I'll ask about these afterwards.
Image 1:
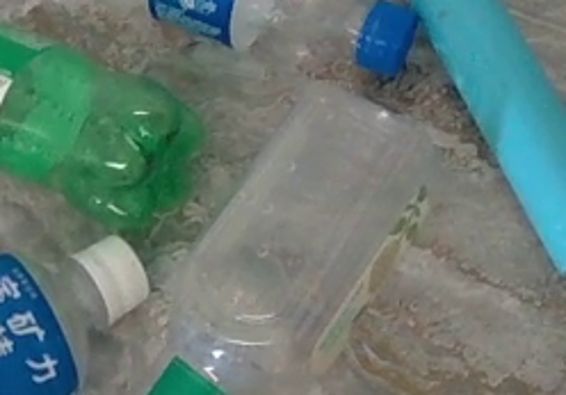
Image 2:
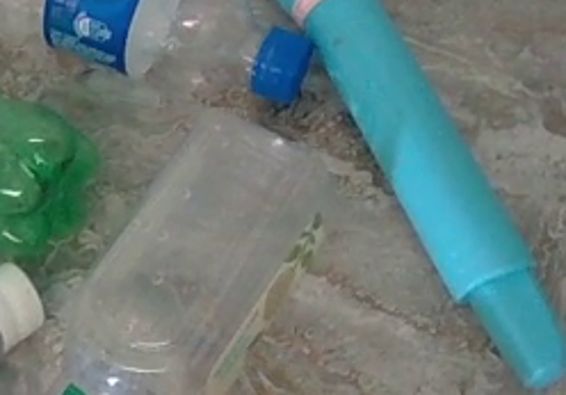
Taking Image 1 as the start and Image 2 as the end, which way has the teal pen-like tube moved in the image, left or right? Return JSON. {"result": "left"}
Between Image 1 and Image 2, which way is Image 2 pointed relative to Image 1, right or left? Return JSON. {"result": "right"}
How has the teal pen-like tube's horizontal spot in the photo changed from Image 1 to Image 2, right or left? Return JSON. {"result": "left"}
